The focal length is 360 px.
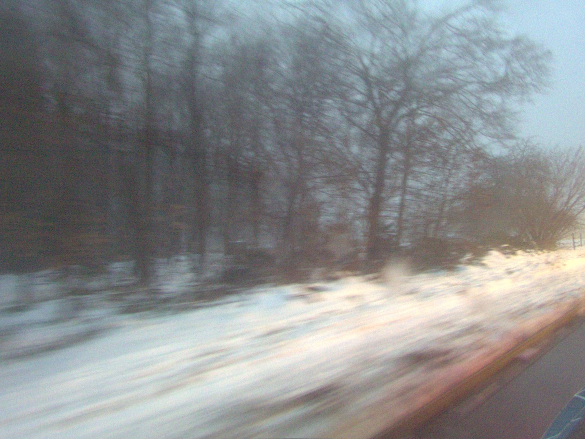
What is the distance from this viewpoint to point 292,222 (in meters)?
8.97

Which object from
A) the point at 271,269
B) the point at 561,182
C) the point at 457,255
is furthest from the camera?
the point at 561,182

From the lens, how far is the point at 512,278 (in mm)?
8023

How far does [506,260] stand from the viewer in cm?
1067

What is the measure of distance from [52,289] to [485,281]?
42.3 feet

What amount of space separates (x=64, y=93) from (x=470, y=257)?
9971mm

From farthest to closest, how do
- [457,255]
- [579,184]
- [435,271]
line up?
1. [579,184]
2. [457,255]
3. [435,271]

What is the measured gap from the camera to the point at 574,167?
18.0 metres

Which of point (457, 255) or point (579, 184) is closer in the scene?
point (457, 255)

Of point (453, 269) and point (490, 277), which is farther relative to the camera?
point (453, 269)

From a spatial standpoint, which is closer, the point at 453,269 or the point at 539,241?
the point at 453,269

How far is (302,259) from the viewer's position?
23.0 feet

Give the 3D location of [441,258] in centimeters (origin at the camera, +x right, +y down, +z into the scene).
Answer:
(457, 114, 1114)

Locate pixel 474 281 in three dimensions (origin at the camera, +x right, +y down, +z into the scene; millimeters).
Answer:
(3988, 1299, 7970)

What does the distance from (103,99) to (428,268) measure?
9.58 metres

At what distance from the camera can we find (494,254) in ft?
36.8

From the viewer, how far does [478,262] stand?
10195 mm

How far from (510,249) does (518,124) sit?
25.1 ft

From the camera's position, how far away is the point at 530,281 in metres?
8.15

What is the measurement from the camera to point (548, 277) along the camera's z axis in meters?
8.78

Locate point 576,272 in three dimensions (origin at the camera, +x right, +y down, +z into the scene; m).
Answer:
(7.62, 1.36, 9.72)

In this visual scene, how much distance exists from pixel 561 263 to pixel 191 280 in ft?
38.0

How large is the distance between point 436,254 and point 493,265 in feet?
6.00
